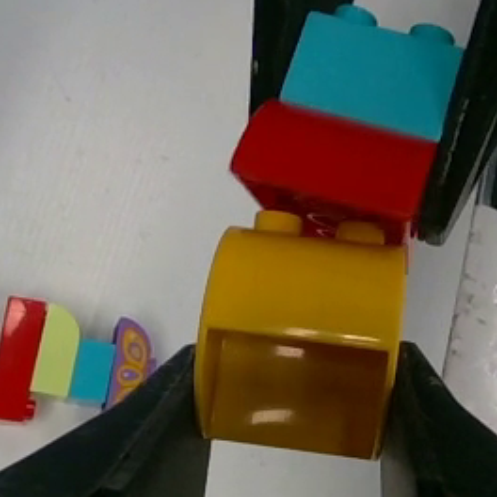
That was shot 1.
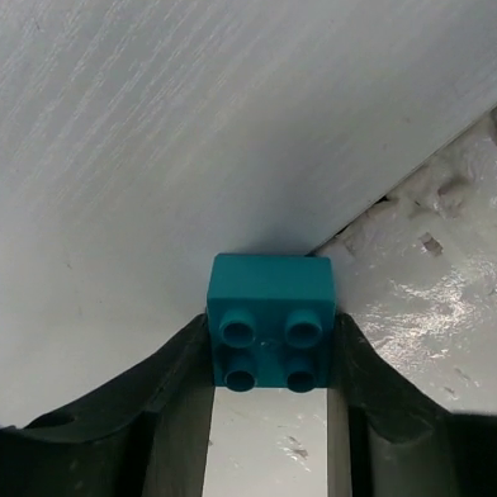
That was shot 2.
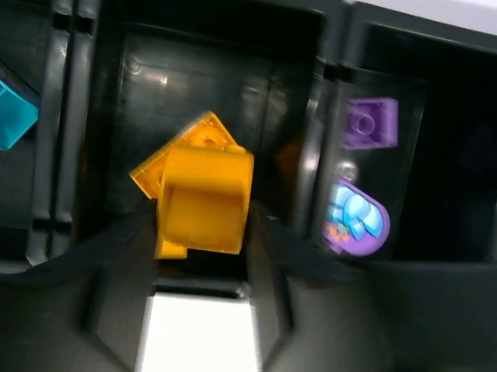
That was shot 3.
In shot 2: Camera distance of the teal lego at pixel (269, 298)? 5 inches
